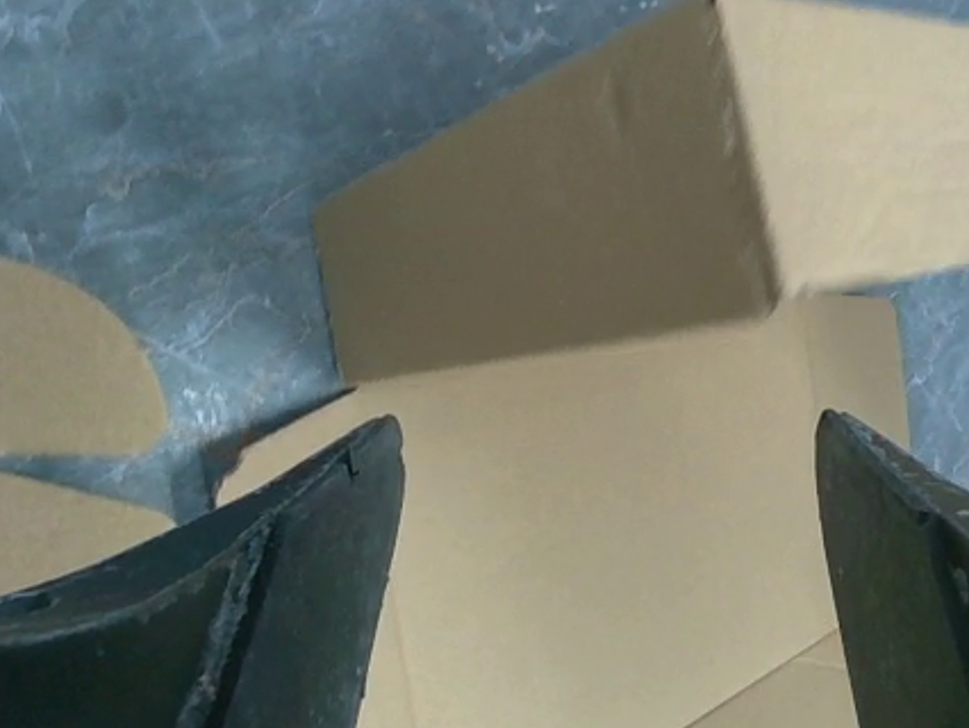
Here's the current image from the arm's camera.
### Check whether the cardboard at [1, 362] sits less than 30 centimetres away from the jaw tips.
A: Yes B: No
A: Yes

### Determine how far the end effector tips are from the box at [587, 301].
A: 1 centimetre B: 3 centimetres C: 5 centimetres D: 2 centimetres
C: 5 centimetres

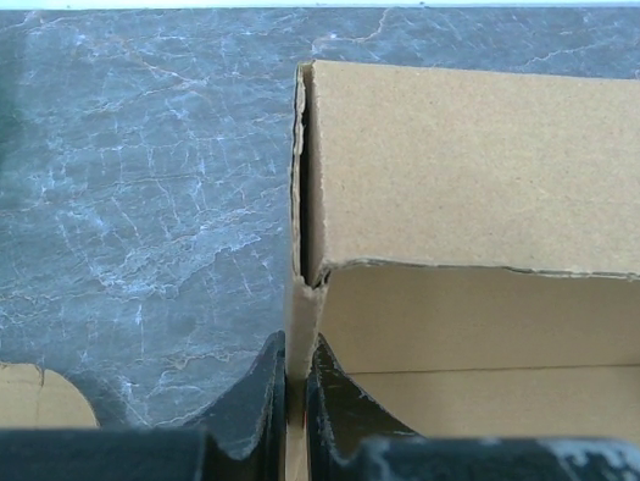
### Check whether the box at [490, 220] sits less than 19 centimetres away from the jaw tips.
A: Yes B: No
A: Yes

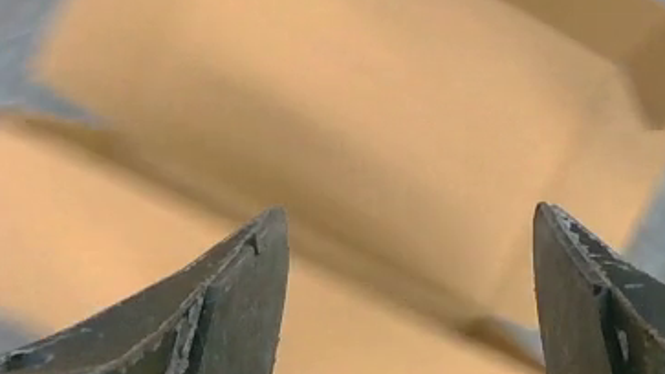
### Check whether the cardboard at [290, 30] sits less than 10 centimetres away from the jaw tips.
A: No B: Yes
A: No

